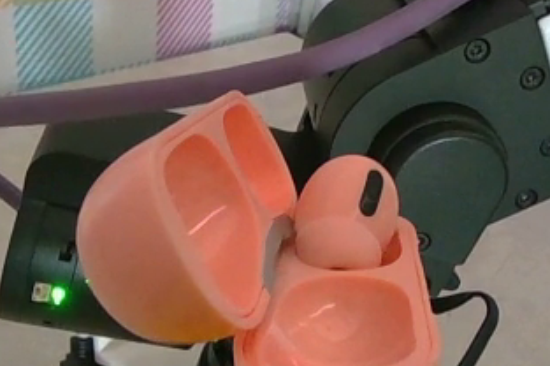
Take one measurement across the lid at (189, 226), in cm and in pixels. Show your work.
Physical size ≈ 2.1 cm
Edges: (144, 142), (243, 328)
Size in the image = sqrt((243 - 144)^2 + (328 - 142)^2) = 211 px
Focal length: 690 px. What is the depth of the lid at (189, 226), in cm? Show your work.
Distance from the camera = focal length * physical size / size in the image = 690 * 2.1 / 211 = 6.9 cm
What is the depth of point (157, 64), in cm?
79.1
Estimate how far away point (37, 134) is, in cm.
61.6
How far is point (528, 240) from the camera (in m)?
0.619
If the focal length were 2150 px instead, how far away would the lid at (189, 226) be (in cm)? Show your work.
Distance from the camera = focal length * physical size / size in the image = 2150 * 2.1 / 211 = 21.4 cm
